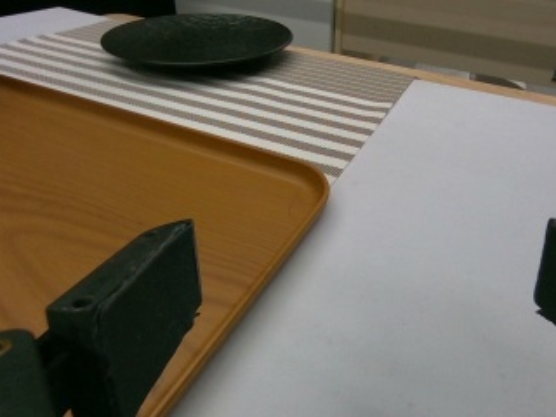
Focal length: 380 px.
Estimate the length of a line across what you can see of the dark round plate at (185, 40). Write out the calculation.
Actual size: about 20.2 cm
Opposite edges: (101, 40), (291, 40)
Apparent size = 291 - 101 = 190 px
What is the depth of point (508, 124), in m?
0.340
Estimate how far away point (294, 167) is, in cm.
24.8
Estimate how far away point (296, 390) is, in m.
0.144
